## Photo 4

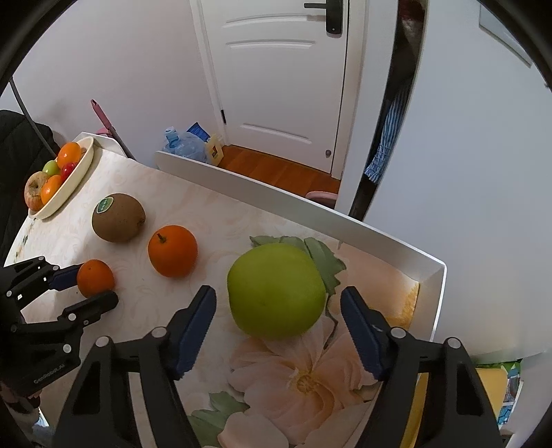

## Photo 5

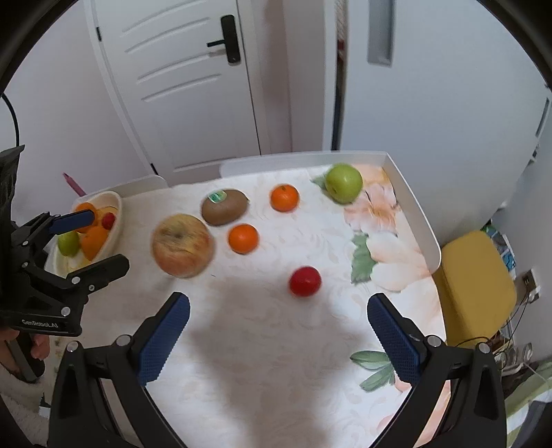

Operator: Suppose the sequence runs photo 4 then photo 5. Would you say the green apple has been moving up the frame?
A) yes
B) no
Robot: A
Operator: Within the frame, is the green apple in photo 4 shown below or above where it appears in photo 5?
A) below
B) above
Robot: A
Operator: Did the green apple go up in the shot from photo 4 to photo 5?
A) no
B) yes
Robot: B
